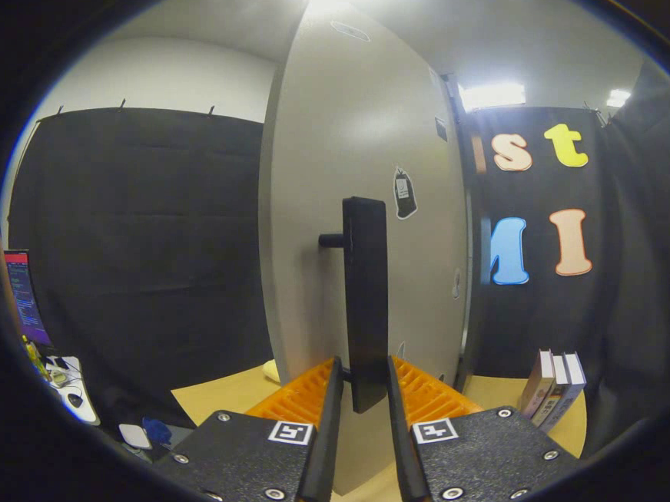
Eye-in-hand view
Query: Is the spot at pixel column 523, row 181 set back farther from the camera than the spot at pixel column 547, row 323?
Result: Yes.
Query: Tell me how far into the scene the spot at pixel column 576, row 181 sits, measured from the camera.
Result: 648mm.
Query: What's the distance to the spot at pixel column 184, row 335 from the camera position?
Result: 975mm.
